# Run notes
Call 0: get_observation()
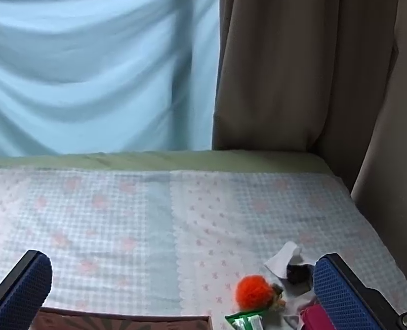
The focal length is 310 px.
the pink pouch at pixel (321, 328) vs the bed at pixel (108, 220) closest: the pink pouch
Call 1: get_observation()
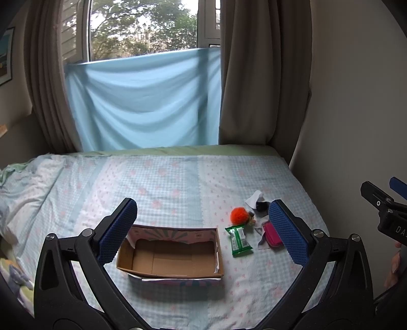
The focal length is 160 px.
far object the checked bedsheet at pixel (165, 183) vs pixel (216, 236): the checked bedsheet at pixel (165, 183)
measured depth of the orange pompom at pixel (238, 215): 549 millimetres
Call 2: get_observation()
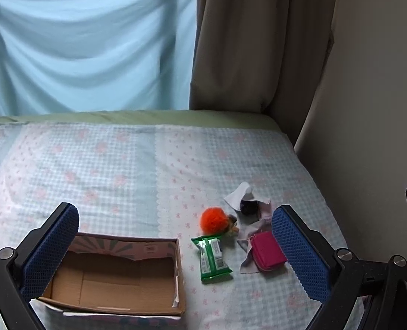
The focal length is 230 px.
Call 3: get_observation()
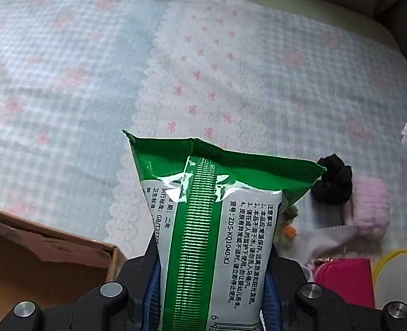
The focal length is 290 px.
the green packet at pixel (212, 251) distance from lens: 90 millimetres
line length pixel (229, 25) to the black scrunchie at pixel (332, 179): 328 millimetres
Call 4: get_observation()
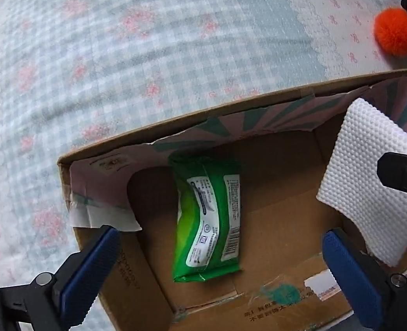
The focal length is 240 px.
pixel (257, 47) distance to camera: 249 millimetres
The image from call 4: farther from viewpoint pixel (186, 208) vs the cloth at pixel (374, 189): pixel (186, 208)
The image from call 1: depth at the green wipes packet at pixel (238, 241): 484 millimetres
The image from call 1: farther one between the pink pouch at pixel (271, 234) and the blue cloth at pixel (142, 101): the blue cloth
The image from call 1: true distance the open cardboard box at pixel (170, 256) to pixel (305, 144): 998 millimetres
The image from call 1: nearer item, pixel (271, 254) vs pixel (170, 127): pixel (271, 254)
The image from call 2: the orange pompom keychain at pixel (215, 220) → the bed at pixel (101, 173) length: 385 millimetres
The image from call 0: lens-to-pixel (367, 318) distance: 71 millimetres
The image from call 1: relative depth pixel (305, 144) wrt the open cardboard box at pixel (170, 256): 429 millimetres
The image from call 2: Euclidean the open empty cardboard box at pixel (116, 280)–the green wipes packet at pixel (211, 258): 229 millimetres
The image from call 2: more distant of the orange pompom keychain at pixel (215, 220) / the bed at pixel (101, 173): the bed
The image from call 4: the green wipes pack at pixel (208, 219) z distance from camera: 194 millimetres
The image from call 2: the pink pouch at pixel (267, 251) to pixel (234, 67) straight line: 684 millimetres
